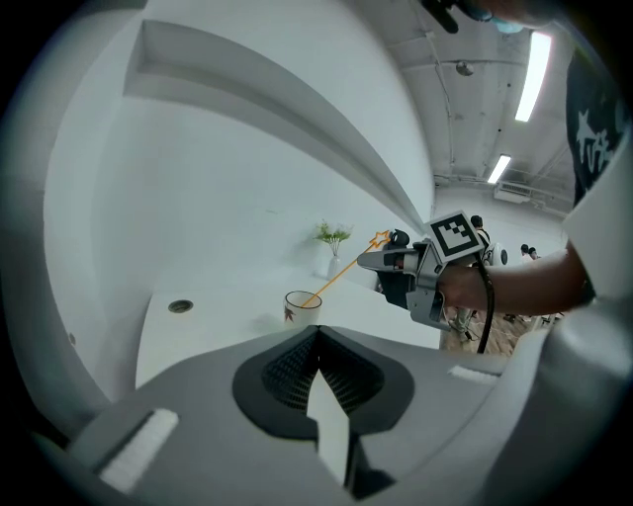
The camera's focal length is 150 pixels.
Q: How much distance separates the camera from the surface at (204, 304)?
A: About 33.9 centimeters.
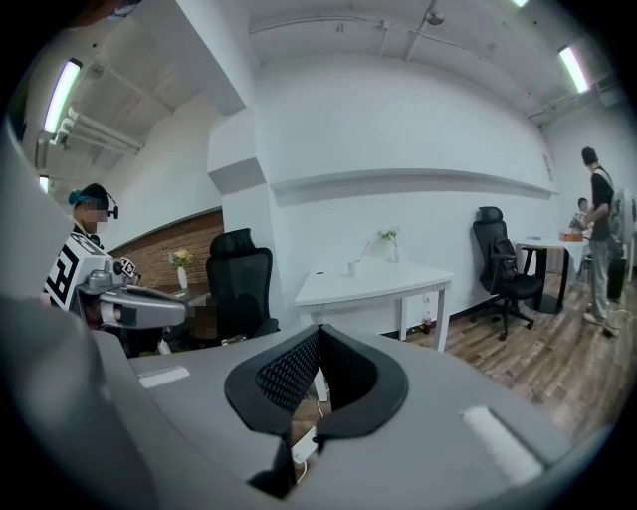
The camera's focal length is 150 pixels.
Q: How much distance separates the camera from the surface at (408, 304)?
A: About 119.0 centimeters.
